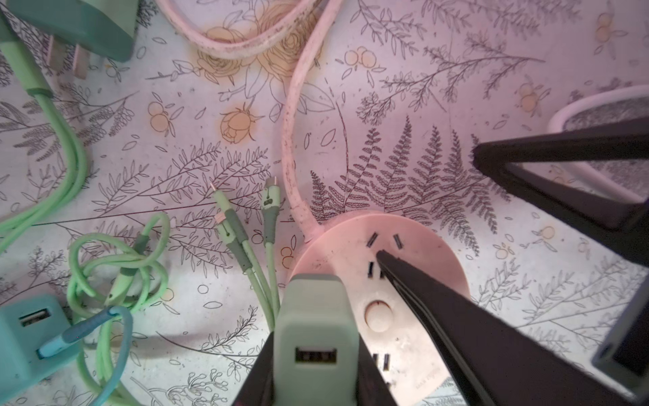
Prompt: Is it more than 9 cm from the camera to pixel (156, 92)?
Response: yes

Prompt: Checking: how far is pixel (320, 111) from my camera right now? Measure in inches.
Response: 5.3 in

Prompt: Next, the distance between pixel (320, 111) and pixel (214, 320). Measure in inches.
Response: 5.4 in

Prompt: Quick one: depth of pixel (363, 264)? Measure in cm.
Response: 11.0 cm

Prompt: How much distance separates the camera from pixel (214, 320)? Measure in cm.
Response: 14.2 cm

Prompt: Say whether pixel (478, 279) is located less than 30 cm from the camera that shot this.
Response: yes

